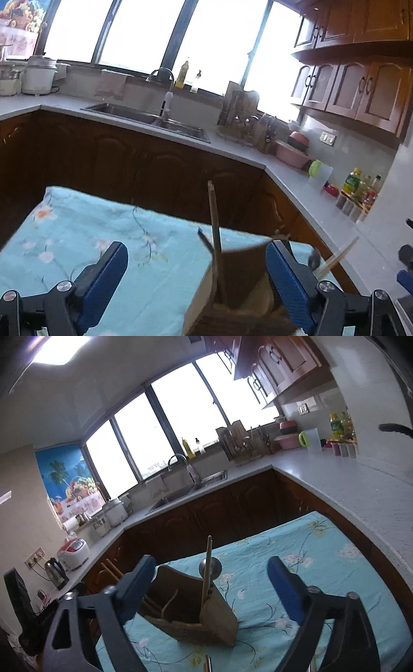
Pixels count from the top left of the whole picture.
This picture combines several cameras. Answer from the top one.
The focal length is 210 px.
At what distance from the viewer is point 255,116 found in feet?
5.177

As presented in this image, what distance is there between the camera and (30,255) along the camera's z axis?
0.800 ft

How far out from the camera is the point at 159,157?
116.4 cm

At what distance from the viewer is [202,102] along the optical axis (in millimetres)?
1630

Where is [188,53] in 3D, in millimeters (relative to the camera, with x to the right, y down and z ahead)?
(-138, -977, 1627)

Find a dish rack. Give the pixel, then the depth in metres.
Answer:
(246, 122), 1.495 metres

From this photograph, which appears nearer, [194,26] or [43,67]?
[43,67]

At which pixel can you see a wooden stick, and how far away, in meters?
(215, 222), 0.204 meters

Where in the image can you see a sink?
(150,118)

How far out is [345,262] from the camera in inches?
19.47

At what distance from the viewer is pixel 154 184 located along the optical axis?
1212mm

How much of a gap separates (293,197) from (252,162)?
15.81 inches

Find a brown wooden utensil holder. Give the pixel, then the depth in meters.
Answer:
(235,309), 0.195 meters

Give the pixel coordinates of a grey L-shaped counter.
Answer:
[239, 146]

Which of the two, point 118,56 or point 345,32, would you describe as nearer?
point 345,32

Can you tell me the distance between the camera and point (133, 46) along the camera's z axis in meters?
1.556

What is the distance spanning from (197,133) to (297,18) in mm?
1581

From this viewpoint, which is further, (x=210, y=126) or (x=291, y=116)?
(x=291, y=116)

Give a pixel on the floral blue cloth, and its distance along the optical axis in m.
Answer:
(73, 236), 0.333 m

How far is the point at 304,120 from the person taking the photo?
6.118 ft

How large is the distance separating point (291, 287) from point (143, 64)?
189.4 centimetres

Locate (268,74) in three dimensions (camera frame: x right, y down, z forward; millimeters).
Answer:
(565, -845, 1752)

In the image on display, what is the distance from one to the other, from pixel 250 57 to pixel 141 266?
1.842m
